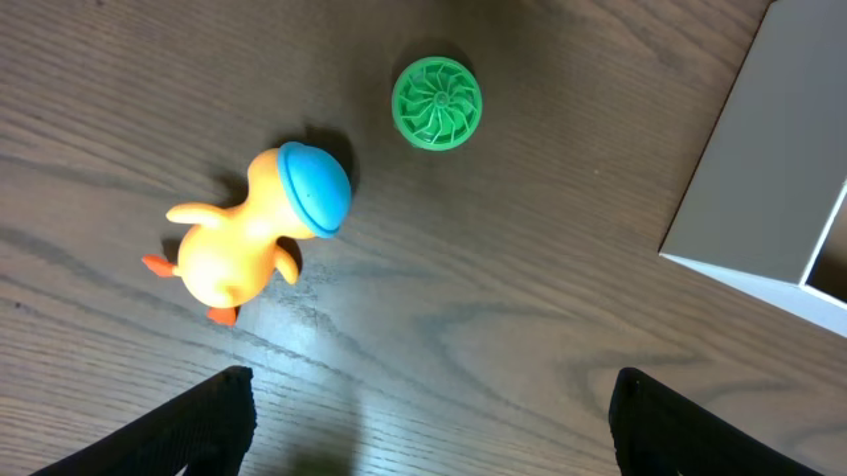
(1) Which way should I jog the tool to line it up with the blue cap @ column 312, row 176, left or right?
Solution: I'm going with left.
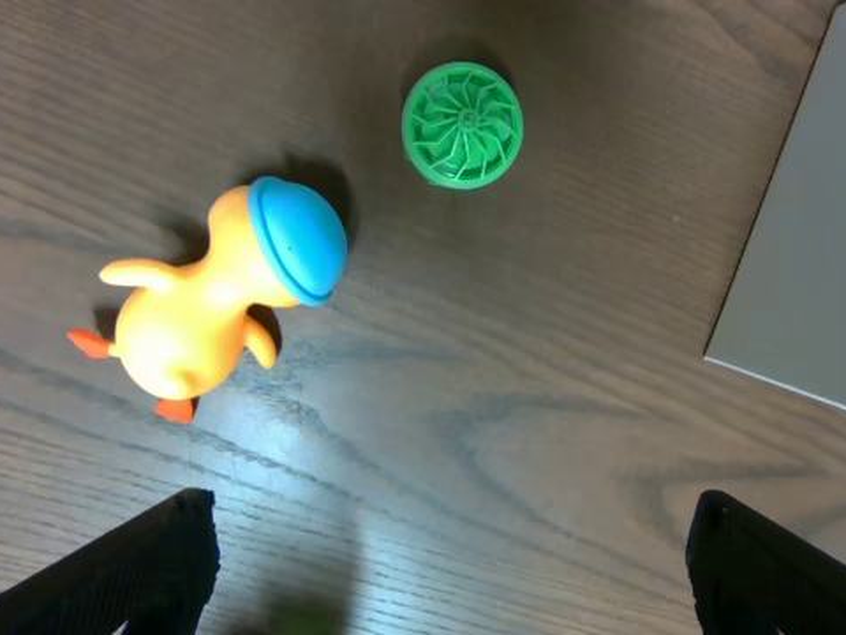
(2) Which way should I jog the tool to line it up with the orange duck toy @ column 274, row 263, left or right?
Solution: I'm going with left.
